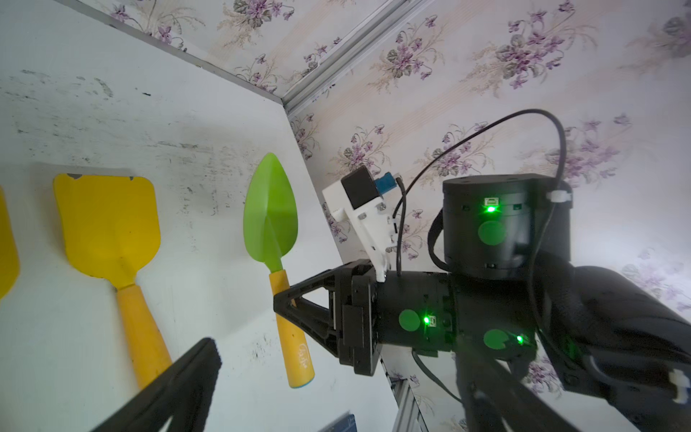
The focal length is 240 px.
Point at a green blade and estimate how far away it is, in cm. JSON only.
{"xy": [270, 219], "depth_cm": 23.7}
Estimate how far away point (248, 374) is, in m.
0.288
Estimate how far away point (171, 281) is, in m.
0.258
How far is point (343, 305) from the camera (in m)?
0.186
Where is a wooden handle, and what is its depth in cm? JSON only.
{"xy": [149, 356], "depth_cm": 20.3}
